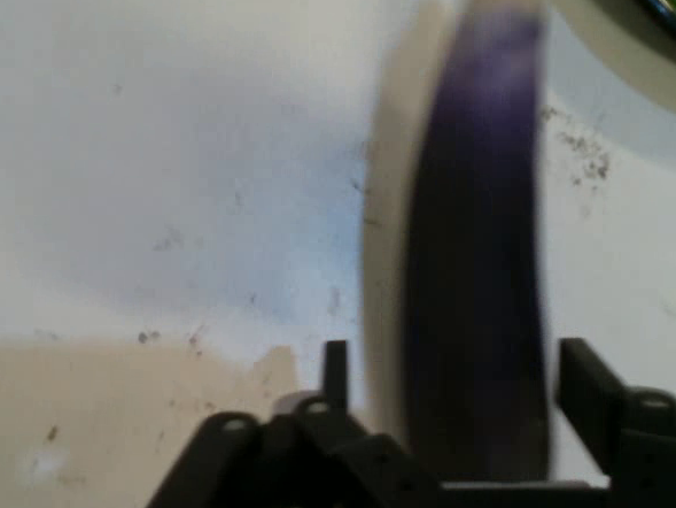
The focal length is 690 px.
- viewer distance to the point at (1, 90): 22.9 cm
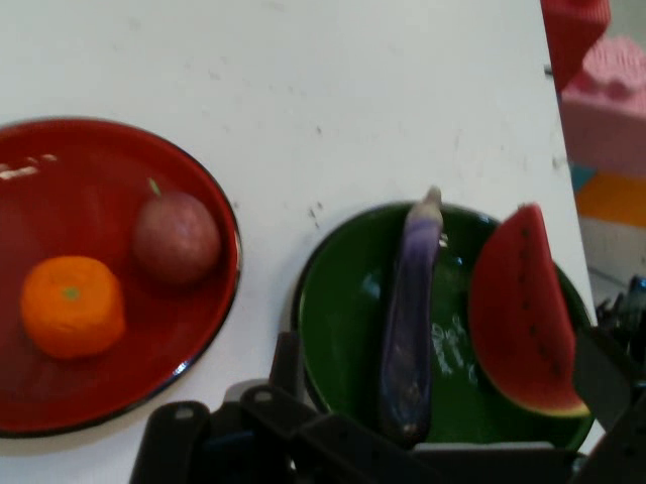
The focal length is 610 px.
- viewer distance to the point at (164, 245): 40.8 cm
